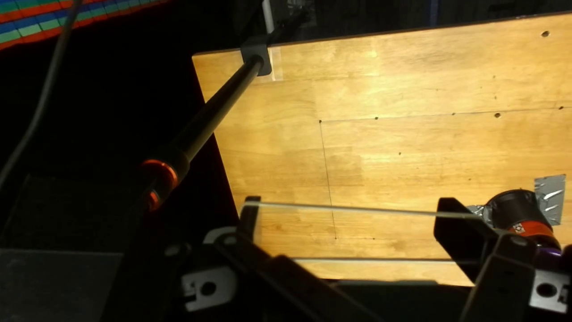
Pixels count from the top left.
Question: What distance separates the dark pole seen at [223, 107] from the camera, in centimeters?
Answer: Around 42.1 cm.

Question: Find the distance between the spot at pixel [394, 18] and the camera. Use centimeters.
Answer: Around 91.0 cm.

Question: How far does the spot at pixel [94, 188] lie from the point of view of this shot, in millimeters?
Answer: Around 171 mm.

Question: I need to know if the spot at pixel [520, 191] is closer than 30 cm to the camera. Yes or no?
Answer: No.

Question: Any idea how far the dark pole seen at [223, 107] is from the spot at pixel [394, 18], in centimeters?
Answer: Around 70.0 cm.

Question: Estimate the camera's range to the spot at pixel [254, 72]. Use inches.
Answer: Around 21.2 in.

